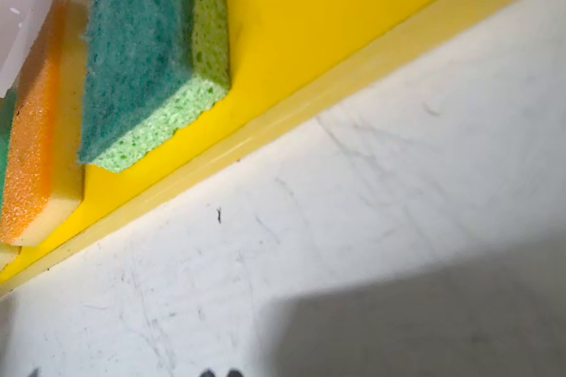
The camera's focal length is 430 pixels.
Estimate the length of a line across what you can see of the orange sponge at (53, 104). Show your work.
Actual size ≈ 12.7 cm
Edge pixels: (36, 244), (66, 1)
Apparent size = √((66 - 36)² + (244 - 1)²) = 245 px
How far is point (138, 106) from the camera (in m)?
0.126
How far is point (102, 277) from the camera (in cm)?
19.4
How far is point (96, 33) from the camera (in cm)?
16.9
